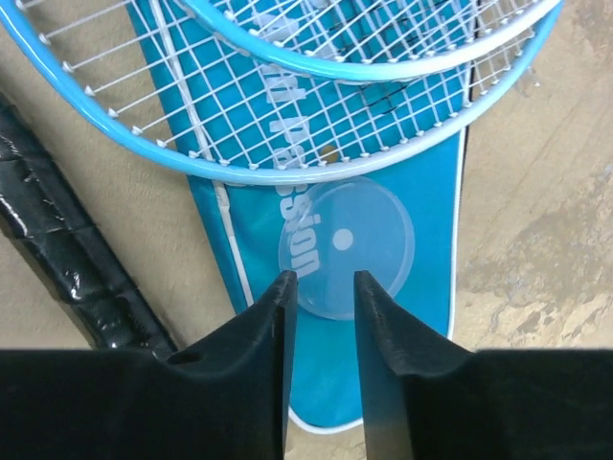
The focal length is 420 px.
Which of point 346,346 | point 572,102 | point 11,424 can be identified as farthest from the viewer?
point 572,102

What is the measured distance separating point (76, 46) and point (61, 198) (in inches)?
2.01

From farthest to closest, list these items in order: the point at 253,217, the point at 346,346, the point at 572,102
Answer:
the point at 572,102
the point at 346,346
the point at 253,217

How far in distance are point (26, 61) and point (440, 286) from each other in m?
0.201

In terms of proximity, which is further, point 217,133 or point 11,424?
point 217,133

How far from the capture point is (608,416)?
0.097ft

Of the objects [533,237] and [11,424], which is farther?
[533,237]

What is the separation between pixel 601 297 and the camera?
0.989 feet

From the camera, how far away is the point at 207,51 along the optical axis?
14.8 cm

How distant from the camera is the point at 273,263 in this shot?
0.180 metres

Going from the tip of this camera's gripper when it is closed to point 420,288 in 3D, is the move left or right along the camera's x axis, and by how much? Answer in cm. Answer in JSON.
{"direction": "right", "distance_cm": 5.4}

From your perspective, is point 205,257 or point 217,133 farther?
point 205,257

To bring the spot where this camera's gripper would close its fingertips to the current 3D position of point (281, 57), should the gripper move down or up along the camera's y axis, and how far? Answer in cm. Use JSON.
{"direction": "up", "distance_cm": 7.3}

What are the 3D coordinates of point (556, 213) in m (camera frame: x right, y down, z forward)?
(0.162, -0.011, 0.258)

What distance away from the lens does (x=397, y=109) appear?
17.7 cm

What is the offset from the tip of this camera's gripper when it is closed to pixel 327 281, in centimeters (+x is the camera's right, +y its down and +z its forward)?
(0.3, 0.6, 4.3)

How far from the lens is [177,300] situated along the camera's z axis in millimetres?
180

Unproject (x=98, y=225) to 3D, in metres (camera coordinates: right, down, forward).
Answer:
(-0.078, -0.002, 0.160)

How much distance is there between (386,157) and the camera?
0.176 meters

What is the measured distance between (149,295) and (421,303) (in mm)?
135

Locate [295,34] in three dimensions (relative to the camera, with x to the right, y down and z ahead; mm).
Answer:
(-4, -73, 156)

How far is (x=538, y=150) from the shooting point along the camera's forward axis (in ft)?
0.784

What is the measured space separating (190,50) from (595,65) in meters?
0.236

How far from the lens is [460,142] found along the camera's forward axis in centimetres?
20.1

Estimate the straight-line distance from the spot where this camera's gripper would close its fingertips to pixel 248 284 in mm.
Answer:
42

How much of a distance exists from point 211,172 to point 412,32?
103 mm

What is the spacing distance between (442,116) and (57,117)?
153mm
